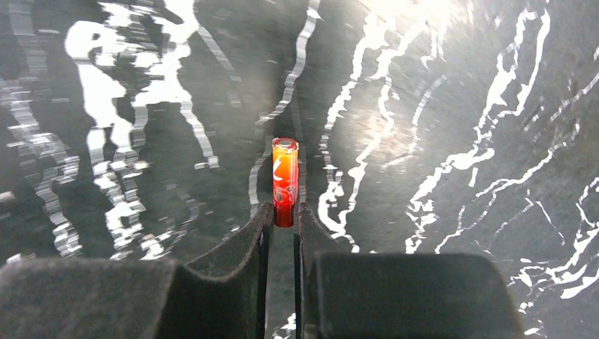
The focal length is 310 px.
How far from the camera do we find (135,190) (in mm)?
182

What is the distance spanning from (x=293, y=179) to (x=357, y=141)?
0.153 feet

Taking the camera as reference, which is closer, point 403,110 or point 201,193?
point 403,110

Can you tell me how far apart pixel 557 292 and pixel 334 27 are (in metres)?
0.22

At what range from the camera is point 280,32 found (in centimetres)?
13.9

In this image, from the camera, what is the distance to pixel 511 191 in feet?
0.56

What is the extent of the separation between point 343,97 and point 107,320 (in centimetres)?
13.7

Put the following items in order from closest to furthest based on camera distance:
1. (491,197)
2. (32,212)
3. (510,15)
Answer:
(510,15)
(491,197)
(32,212)

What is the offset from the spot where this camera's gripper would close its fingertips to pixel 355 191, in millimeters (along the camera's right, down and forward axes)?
(39, -7, 25)

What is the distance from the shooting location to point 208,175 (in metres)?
0.17

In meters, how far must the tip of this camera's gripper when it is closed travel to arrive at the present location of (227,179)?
0.04

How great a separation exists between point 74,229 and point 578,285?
33.1 cm

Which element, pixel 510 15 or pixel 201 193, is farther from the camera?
pixel 201 193

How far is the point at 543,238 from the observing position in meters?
0.18

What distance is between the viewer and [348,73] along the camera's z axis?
145 millimetres

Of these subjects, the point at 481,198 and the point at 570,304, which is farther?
the point at 570,304

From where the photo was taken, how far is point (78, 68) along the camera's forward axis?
0.494ft

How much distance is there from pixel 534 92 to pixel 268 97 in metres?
0.13

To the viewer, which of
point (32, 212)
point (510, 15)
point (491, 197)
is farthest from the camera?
point (32, 212)

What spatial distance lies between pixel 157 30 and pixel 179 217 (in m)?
0.11

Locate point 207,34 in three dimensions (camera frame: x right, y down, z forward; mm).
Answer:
(-43, -64, 141)

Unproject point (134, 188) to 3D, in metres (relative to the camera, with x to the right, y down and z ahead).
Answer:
(-0.099, 0.010, 0.182)

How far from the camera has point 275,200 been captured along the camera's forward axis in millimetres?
140

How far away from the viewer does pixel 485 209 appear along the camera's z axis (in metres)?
0.17

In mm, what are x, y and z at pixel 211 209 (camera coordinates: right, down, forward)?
(-54, 22, 185)

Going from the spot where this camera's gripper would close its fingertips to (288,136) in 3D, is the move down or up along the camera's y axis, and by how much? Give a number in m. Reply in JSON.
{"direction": "up", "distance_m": 0.036}

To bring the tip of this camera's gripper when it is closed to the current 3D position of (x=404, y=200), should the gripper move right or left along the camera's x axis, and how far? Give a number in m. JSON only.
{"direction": "right", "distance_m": 0.068}
